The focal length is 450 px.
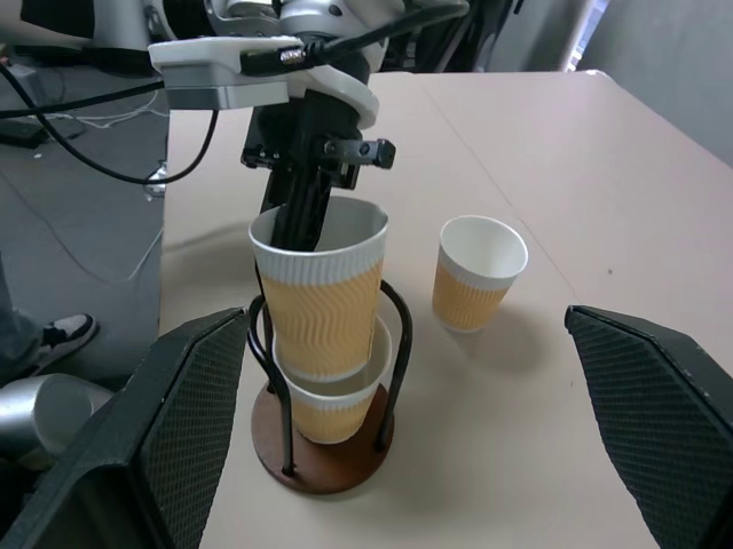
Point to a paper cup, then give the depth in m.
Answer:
(320, 292), 0.209 m

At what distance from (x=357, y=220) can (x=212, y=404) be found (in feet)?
0.58

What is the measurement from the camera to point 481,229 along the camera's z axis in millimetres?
394

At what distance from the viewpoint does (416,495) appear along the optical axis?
305 millimetres

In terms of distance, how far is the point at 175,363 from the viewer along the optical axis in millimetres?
71

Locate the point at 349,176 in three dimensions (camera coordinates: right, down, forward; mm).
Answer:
(-6, -54, 244)

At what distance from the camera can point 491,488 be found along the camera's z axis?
0.31 meters

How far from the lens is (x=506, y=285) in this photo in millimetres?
350

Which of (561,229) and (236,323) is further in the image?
(561,229)

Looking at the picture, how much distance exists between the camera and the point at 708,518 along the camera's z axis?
6.3 centimetres

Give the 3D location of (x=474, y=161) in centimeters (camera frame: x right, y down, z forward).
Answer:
(14.9, -15.0, 59.1)

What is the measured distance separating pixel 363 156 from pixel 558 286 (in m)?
0.32

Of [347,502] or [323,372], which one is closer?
[323,372]

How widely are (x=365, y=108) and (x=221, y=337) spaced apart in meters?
0.18

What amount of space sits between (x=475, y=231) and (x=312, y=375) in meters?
0.21

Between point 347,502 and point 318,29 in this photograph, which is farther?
point 347,502

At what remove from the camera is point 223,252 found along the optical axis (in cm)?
43.9

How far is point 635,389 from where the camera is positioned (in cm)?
7.9
